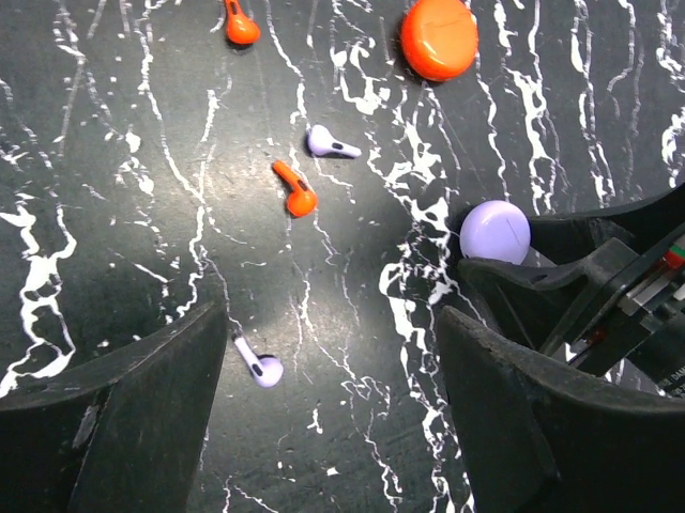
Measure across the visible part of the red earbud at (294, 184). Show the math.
Real size ≈ 2.8 cm
Edges: (288, 165), (305, 215)
Size in pixels = sqrt((305 - 288)^2 + (215 - 165)^2) = 53 px
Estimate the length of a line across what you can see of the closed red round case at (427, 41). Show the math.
Real size ≈ 4.8 cm
Edges: (400, 41), (477, 41)
Size in pixels = 477 - 400 = 77 px
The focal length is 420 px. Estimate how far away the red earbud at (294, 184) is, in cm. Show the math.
Depth = focal length * real size / size in pixels = 420 * 2.8 / 53 = 22.2 cm
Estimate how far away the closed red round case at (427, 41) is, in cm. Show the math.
Depth = focal length * real size / size in pixels = 420 * 4.8 / 77 = 26.2 cm
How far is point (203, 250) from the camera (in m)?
0.22
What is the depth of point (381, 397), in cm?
26.5
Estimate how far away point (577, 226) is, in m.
0.24
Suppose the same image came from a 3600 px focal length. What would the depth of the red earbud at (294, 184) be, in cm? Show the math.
Depth = focal length * real size / size in pixels = 3600 * 2.8 / 53 = 190.2 cm
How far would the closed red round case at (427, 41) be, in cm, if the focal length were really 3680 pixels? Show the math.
Depth = focal length * real size / size in pixels = 3680 * 4.8 / 77 = 229.4 cm
